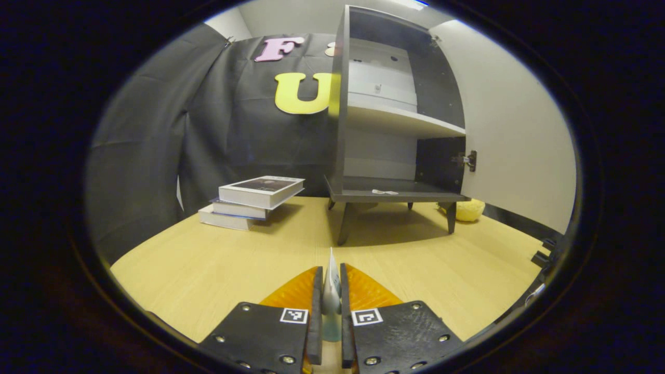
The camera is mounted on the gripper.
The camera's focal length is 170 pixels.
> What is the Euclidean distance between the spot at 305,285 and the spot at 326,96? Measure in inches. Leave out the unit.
33.3
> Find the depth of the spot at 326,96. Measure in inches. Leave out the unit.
27.5
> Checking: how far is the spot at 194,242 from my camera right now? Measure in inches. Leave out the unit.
10.7
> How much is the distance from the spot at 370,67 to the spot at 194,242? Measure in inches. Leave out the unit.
36.5
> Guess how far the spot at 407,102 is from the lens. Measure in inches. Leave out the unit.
22.0
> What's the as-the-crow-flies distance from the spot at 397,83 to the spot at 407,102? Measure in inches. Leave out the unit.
4.4
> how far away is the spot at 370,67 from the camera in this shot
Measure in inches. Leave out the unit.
20.4
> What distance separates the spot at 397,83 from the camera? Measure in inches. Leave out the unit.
21.2
